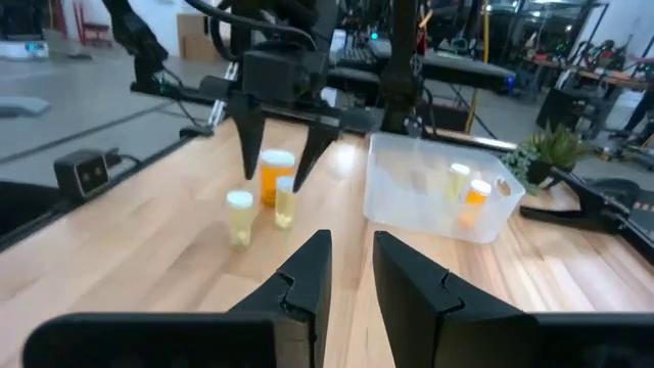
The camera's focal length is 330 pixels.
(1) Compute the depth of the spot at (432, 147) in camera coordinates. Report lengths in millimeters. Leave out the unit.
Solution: 512
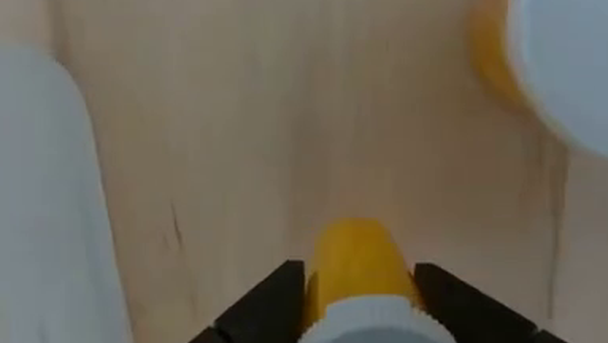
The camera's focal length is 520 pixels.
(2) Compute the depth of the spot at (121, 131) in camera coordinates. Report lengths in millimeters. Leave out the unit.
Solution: 149
